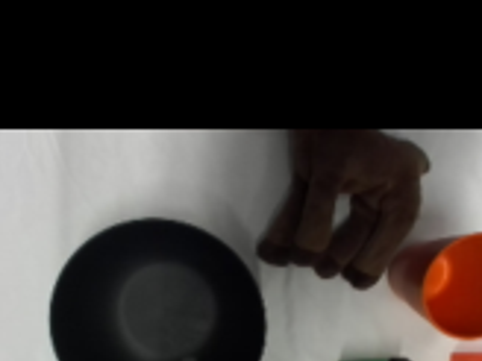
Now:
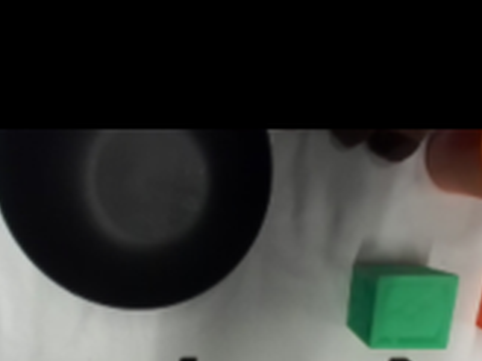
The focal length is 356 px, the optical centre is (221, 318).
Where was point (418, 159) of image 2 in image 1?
[383, 283]
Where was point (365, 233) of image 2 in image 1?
[346, 338]
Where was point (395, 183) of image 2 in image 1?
[366, 299]
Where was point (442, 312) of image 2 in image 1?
out of view
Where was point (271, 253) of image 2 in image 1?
[270, 358]
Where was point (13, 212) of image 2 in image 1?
[67, 357]
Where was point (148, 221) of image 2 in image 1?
[168, 339]
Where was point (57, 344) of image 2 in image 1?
out of view
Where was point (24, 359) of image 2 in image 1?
out of view
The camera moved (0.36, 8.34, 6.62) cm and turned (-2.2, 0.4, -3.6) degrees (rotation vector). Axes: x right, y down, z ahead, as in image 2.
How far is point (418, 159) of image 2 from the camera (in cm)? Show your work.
Same point in image 1: (383, 283)
Lens distortion: small
Without the rotation = (383, 283) rotated by (2.2, -0.4, 3.6) degrees = (383, 279)
Parallax in y = 279 - 159 = 120 px
Pixels from centre = 279 - 318 = -39 px
Depth = (focal length * move down - pixels from centre * move ahead) / parallax = (356 * 8.34 - (-39) * 6.62) / 120 = (2969.04 - (-258.18)) / 120 = 3227.22 / 120 = 26.9 cm
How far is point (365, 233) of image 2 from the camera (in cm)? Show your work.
Same point in image 1: (346, 338)
Lens distortion: small
Without the rotation = (346, 338) rotated by (2.2, -0.4, 3.6) degrees = (342, 332)
Parallax in y = 332 - 233 = 99 px
Pixels from centre = 332 - 318 = 14 px
Depth = (focal length * move down - pixels from centre * move ahead) / parallax = (356 * 8.34 - 14 * 6.62) / 99 = (2969.04 - 92.68) / 99 = 2876.36 / 99 = 29.1 cm
